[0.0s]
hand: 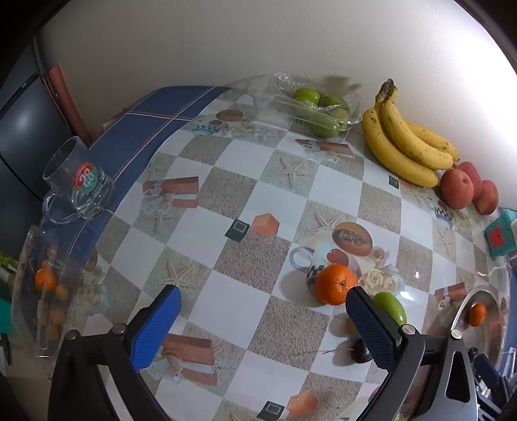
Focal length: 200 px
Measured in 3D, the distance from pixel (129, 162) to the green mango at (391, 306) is 42 centimetres.
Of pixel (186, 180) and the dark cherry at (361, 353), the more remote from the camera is pixel (186, 180).
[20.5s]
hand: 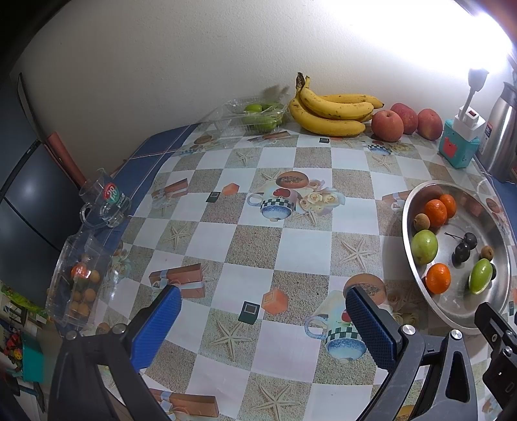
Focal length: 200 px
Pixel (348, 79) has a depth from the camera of 35 centimetres.
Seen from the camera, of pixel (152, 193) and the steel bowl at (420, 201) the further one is pixel (152, 193).
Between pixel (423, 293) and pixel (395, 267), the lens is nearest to pixel (423, 293).
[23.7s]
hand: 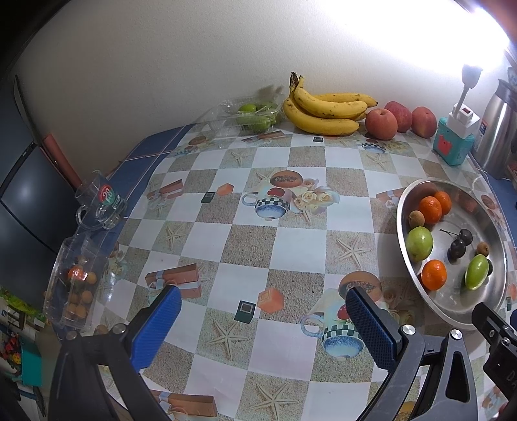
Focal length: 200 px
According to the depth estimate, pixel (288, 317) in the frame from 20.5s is 20 centimetres from the camera.
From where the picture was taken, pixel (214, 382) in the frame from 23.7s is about 17 centimetres away.
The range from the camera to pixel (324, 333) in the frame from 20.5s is 18 centimetres.
